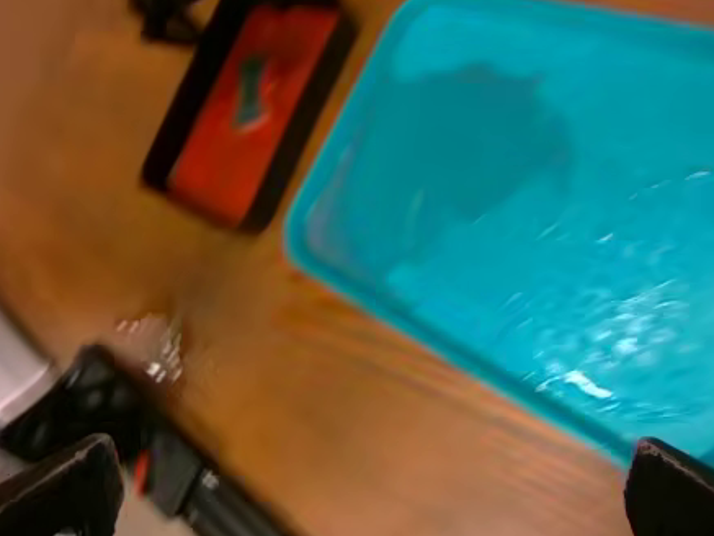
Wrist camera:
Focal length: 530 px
[request] How much more distant than the point at 226,383 is the point at 10,49? Roughly is fine. Don't use digits.
[reply] Eleven inches
[request] Give the depth of the point at 711,203 relative to the camera. Roughly is fine. Don't use digits.
[reply] Fourteen inches
[request] Please estimate how far the point at 639,113 lies from the point at 10,49. Roughly is fine. Don't use digits.
[reply] Thirty-five inches
